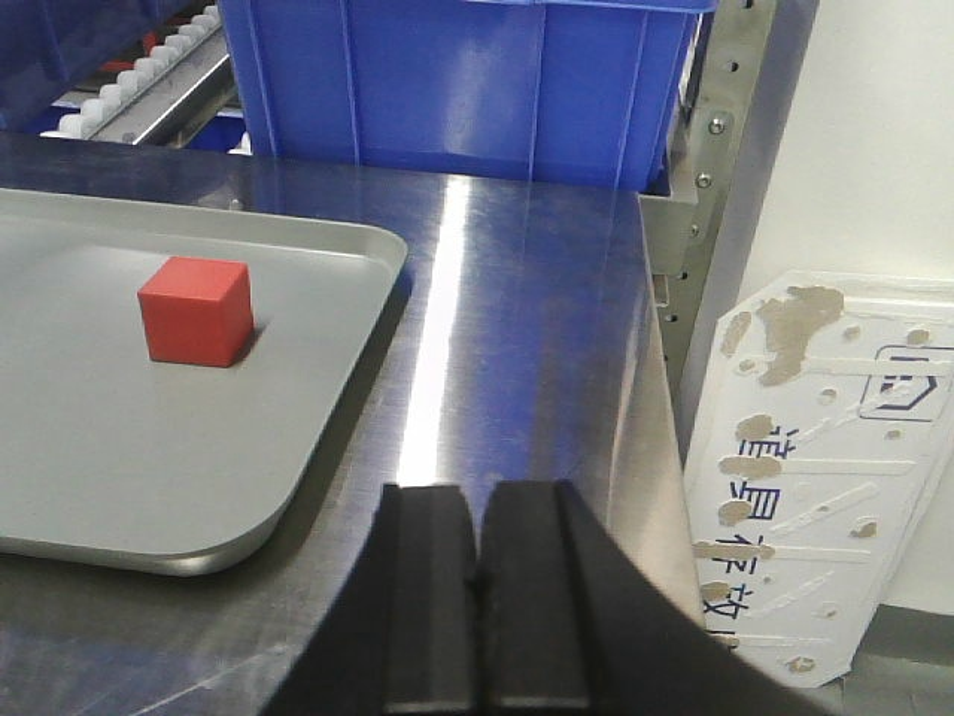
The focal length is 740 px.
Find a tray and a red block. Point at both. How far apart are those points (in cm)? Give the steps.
Tray: pixel (146, 466), depth ≈ 28.0 cm
Red block: pixel (197, 299), depth ≈ 31.5 cm
Offset in the image plane ≈ 6.5 cm
Depth offset = 31.5 − 28.0 = 3.5 cm
Total distance = √(offset in the image plane² + depth offset²) = √(6.5² + 3.5²) = 7.4 cm
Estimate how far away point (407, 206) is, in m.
0.50
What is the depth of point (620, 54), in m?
0.50
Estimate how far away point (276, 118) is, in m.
0.56
